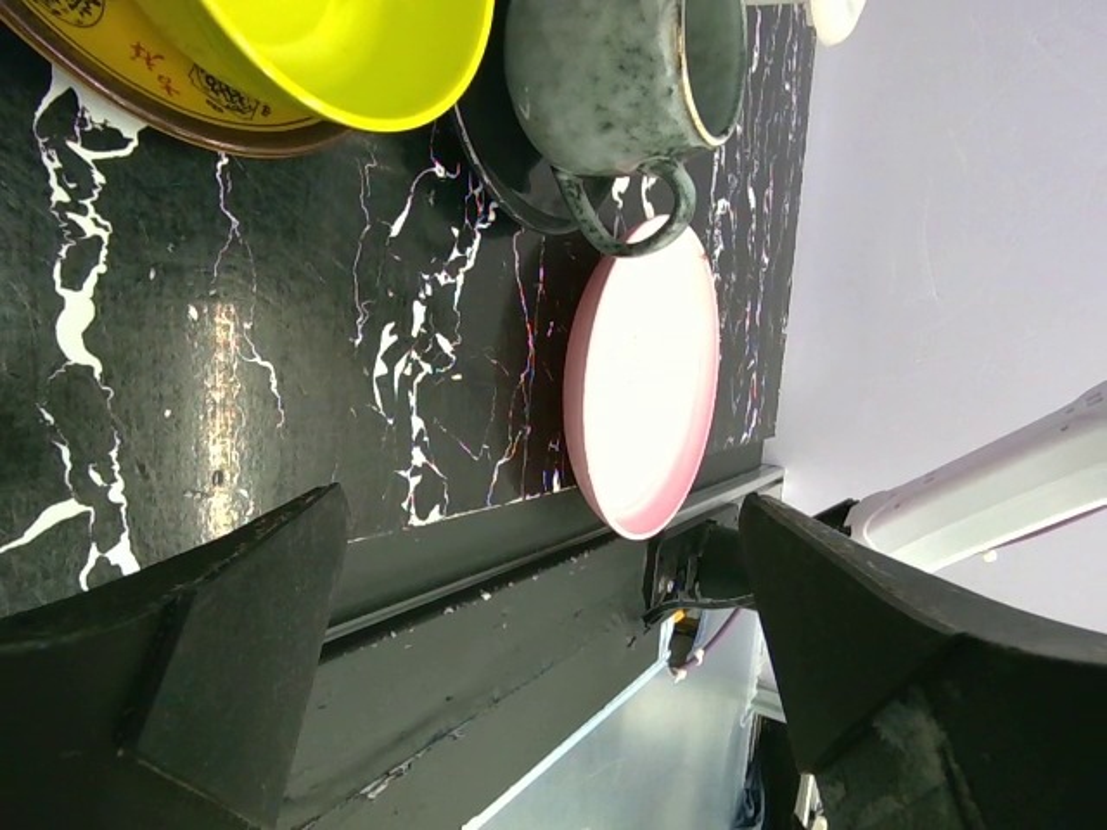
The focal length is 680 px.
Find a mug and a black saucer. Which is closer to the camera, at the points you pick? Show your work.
Mug: at (625, 87), depth: about 24.9 cm
Black saucer: at (505, 159), depth: about 29.4 cm
Comparison: 24.9 < 29.4
Closer to the camera: mug
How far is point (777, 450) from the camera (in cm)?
84.5
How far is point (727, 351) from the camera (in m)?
0.607
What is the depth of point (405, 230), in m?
0.261
